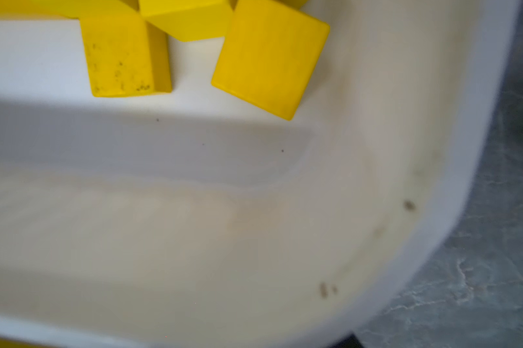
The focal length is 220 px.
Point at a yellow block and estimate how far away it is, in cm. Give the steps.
Position in the image: (276, 39)
Edge pixels: (226, 36), (311, 72)
Apparent size = sqrt((311 - 226)^2 + (72 - 36)^2) = 92 px
True size ≈ 2.8 cm
Depth = focal length * true size / apparent size = 220 * 2.8 / 92 = 6.7 cm
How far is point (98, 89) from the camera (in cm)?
9.1
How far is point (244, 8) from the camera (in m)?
0.066
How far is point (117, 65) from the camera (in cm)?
8.8
